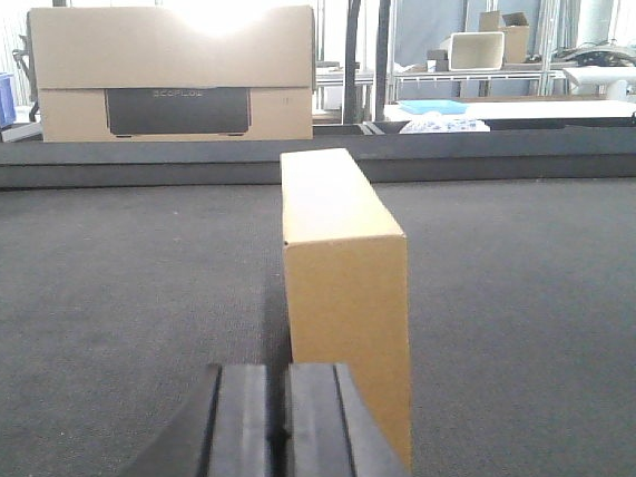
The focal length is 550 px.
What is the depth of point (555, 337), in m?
0.454
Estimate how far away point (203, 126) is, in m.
0.956
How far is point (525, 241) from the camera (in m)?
0.666
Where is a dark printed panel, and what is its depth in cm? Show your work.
Position in the image: (178, 112)
Edges: (107, 112), (249, 110)
Size in the image = sqrt((249 - 107)^2 + (112 - 110)^2) = 142 px
Physical size ≈ 24.2 cm
Distance = focal length * physical size / size in the image = 550 * 24.2 / 142 = 93.7 cm
